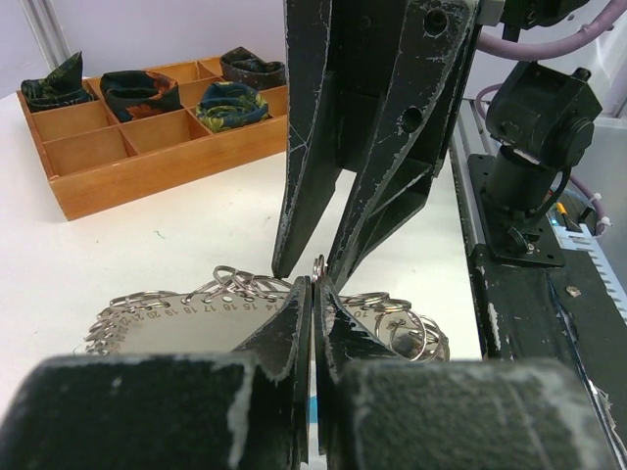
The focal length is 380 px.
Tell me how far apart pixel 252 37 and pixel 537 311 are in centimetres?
59.6

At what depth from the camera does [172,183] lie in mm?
440

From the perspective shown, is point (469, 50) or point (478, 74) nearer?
point (469, 50)

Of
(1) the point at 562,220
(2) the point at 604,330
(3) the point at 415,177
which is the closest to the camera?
(3) the point at 415,177

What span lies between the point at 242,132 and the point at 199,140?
0.053 meters

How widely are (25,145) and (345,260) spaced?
0.544m

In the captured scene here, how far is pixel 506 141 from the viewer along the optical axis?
365mm

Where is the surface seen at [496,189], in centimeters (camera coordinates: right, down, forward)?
(19.0, -4.8, 41.0)

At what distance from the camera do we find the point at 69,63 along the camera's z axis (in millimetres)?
482

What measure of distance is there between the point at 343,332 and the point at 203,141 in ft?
1.279

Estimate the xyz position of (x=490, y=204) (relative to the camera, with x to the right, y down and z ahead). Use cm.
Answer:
(18.9, -3.3, 42.2)

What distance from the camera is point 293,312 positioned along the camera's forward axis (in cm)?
10.2

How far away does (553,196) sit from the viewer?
1.287ft

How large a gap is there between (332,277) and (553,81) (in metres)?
0.294

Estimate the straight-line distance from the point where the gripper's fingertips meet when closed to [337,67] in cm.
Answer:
8.8

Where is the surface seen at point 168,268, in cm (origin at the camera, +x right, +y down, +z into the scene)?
(-13.9, 3.2, 35.1)

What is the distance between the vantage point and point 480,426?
0.030 m

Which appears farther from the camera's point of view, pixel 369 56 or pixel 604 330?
pixel 604 330

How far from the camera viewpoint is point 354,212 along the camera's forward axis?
0.152 meters

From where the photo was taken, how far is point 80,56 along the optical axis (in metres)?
0.487

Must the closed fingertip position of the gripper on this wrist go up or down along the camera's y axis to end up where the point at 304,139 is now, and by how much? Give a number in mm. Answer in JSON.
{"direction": "up", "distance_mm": 58}

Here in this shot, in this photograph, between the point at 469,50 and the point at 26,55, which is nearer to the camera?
the point at 469,50

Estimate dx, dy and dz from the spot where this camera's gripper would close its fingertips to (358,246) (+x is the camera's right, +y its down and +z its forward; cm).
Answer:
(1.9, -1.4, 1.7)

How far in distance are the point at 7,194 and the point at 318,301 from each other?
0.471 meters

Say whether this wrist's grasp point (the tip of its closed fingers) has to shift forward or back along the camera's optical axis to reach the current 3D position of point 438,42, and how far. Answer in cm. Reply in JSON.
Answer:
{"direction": "back", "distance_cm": 2.3}

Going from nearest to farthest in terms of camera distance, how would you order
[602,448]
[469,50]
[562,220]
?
1. [602,448]
2. [469,50]
3. [562,220]

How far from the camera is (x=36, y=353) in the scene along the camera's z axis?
0.282m
